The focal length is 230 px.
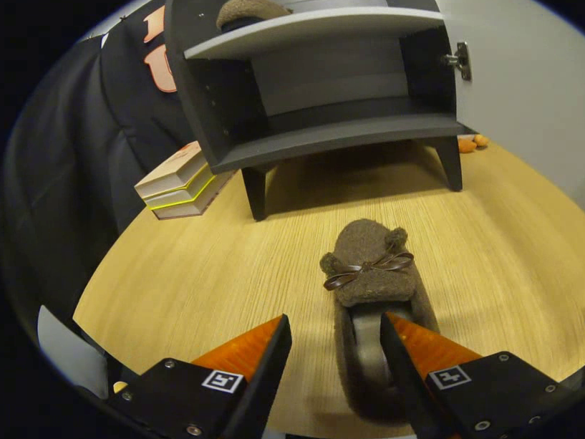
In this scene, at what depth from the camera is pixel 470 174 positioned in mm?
299

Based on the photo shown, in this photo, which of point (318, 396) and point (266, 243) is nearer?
point (318, 396)

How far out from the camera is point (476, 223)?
224mm

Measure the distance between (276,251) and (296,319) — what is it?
4.41 inches

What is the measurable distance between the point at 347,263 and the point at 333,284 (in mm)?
25

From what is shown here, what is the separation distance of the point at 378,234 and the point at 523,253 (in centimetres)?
18.3

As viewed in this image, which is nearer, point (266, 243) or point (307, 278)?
point (307, 278)

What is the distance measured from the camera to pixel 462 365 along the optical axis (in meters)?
0.05

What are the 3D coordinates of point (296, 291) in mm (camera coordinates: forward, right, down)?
(240, 2, 88)

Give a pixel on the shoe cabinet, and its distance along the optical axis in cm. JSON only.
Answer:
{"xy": [325, 140], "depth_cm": 24.6}

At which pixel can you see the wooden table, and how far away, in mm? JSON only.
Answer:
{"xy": [189, 280], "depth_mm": 308}

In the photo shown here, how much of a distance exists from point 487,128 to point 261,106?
0.42 m

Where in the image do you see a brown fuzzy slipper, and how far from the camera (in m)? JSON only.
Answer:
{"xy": [367, 258], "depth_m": 0.180}

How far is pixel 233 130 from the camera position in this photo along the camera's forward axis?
327 millimetres

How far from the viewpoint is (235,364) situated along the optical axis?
0.09 meters

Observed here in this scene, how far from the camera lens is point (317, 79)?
15.87 inches

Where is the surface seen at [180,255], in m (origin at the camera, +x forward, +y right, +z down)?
(0.362, -0.193, 0.067)

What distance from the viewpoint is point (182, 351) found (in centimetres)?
21.4

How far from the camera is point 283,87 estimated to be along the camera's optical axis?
423 millimetres

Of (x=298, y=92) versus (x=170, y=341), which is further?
(x=298, y=92)
